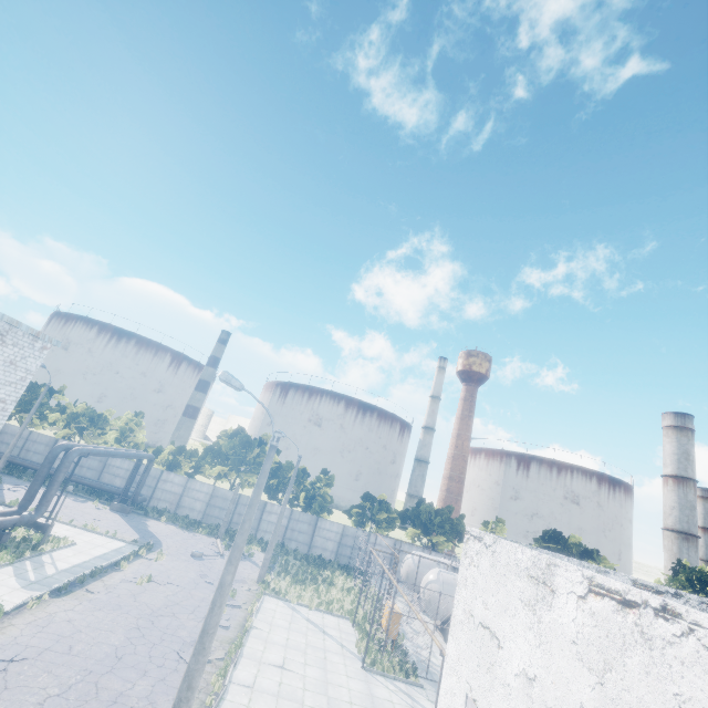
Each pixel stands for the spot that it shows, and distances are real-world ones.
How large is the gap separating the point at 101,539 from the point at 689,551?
321 ft

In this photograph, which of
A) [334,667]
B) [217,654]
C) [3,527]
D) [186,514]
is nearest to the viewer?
[217,654]

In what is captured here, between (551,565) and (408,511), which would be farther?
(408,511)

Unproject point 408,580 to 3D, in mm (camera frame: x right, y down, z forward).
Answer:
(4696, 19402, 30359)

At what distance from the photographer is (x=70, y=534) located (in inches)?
911

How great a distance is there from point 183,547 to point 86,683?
17313 mm

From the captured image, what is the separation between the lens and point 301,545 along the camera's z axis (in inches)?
1460

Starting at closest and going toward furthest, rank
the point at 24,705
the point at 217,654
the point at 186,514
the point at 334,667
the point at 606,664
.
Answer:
1. the point at 606,664
2. the point at 24,705
3. the point at 217,654
4. the point at 334,667
5. the point at 186,514

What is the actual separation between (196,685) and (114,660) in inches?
262

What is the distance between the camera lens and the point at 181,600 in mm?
18891

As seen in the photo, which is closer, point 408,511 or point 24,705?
point 24,705

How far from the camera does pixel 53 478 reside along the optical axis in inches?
863

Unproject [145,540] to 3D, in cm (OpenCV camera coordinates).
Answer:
(-1556, 1391, 2642)

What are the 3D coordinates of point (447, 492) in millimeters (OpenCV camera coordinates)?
(18847, 27992, 71375)

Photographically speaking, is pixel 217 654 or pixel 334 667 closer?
pixel 217 654

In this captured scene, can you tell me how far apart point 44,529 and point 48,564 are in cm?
493

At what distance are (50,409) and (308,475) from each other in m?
31.2

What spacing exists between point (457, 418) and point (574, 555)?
42814 mm

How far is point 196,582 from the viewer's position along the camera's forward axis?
2169 cm

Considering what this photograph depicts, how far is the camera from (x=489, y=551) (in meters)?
7.39

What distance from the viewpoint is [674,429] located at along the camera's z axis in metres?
78.1

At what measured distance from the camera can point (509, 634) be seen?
602cm

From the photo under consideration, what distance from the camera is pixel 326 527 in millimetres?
37875
